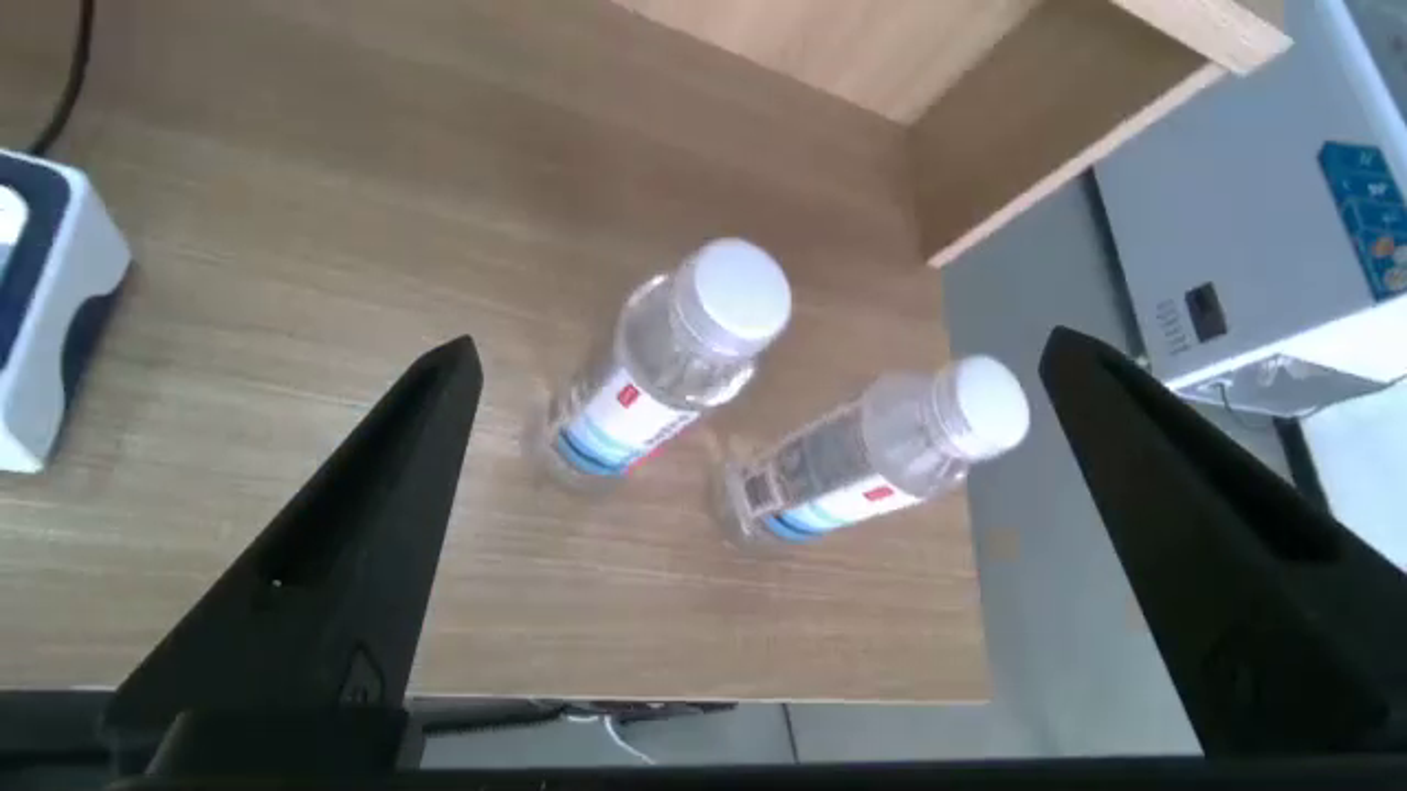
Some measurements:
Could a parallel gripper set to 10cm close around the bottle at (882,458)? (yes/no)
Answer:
yes
